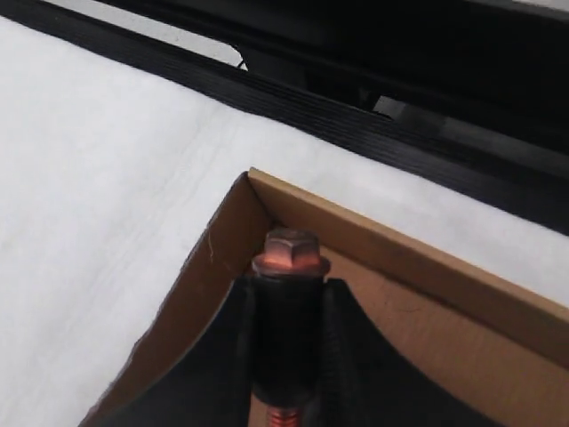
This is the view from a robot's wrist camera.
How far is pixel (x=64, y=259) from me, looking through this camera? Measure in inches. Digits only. 10.4
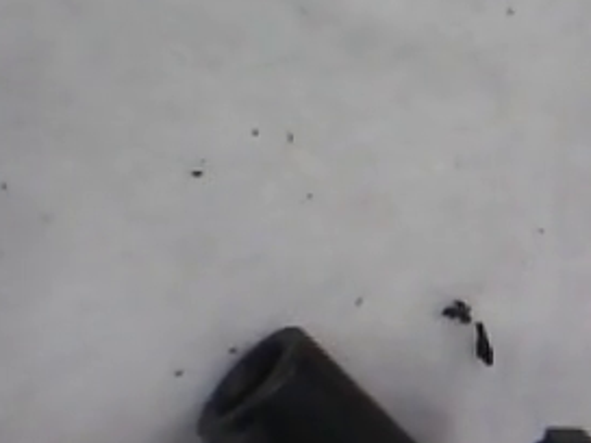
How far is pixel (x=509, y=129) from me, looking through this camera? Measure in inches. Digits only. 5.8
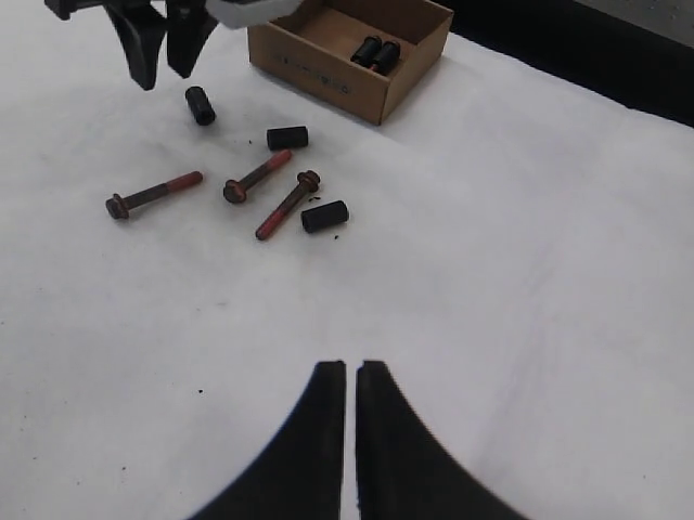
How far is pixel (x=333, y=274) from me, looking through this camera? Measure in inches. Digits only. 15.7
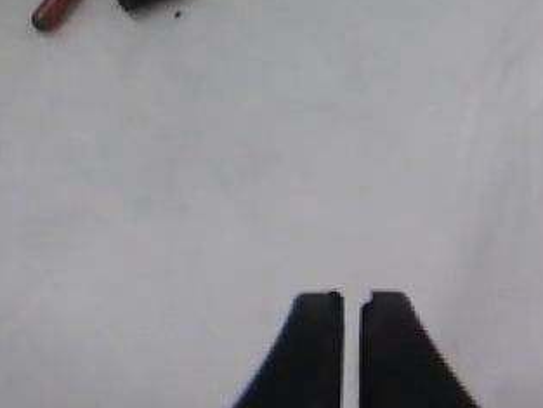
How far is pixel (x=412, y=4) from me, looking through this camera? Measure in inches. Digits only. 16.1
